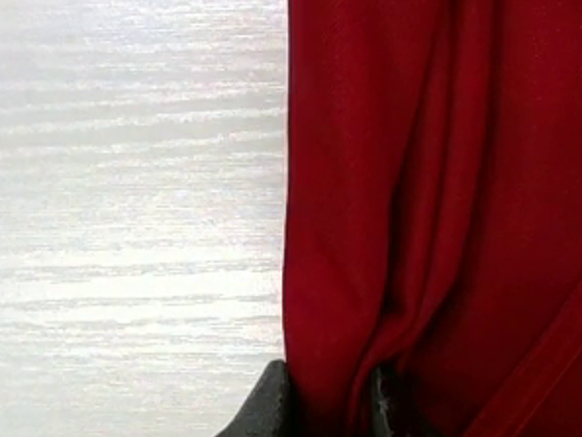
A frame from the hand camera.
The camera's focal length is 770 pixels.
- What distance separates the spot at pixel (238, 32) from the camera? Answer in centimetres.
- 15.1 cm
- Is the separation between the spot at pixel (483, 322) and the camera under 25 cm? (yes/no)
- yes
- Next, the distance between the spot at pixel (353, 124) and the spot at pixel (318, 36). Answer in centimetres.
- 1.7 cm
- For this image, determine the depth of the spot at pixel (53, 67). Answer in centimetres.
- 15.8 cm
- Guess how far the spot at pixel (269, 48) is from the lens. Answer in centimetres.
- 15.0 cm
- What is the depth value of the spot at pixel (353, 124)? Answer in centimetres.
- 13.9 cm
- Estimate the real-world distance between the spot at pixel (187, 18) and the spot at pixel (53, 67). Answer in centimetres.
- 2.9 cm
